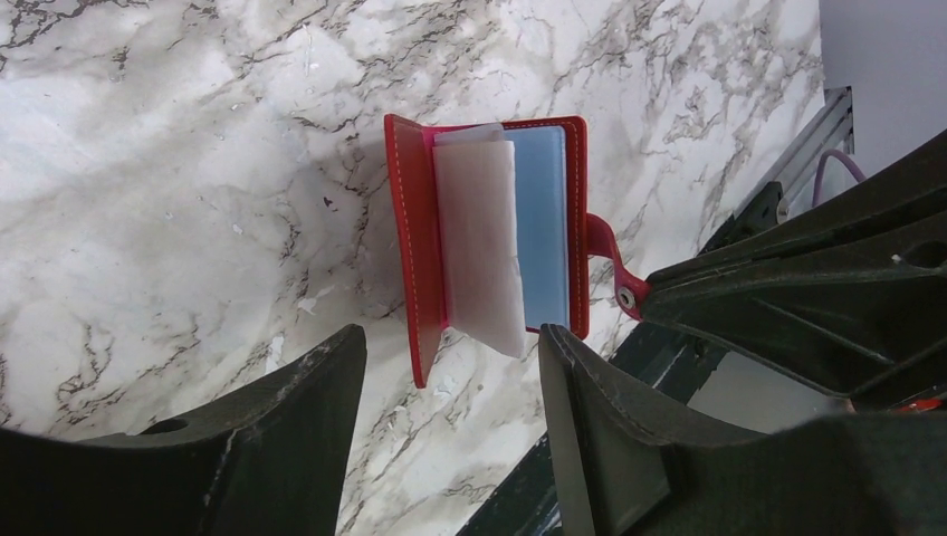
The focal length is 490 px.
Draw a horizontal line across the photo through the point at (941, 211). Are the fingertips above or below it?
In the photo, the fingertips are below the point at (941, 211).

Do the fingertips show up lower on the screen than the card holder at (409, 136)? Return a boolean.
True.

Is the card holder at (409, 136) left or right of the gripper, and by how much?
Approximately 0.7 inches left.

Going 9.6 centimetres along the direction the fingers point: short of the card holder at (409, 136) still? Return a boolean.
False

